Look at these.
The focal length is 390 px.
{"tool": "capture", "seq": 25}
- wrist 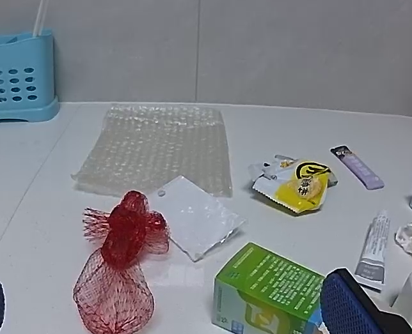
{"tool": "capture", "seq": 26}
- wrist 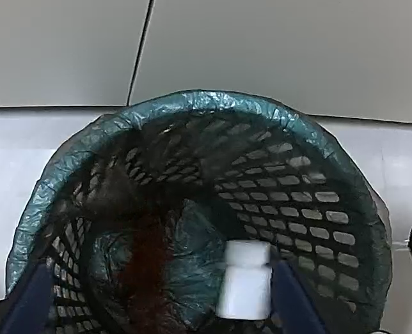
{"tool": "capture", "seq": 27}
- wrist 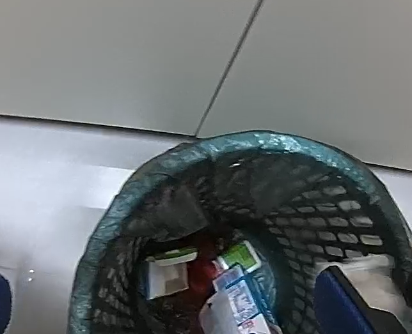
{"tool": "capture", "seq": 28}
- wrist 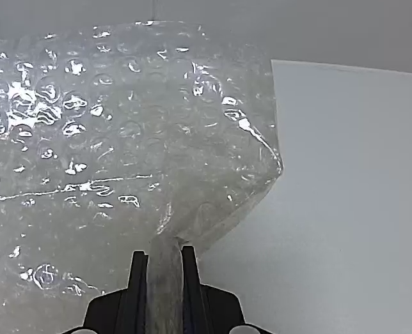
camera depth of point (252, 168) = 14.3 centimeters.
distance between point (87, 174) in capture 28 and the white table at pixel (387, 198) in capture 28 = 29.7 centimeters.
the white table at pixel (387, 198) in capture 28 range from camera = 34.2 centimeters.
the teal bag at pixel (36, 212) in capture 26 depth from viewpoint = 22.8 centimeters.
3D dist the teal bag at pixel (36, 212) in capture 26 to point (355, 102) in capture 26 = 34.8 centimeters.
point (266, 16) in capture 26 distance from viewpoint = 23.9 centimeters.
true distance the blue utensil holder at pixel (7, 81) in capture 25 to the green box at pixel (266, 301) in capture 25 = 49.7 centimeters.
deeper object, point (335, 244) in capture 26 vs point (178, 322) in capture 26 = Point (178, 322) in capture 26.
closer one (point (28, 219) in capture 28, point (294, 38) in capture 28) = Point (28, 219) in capture 28.
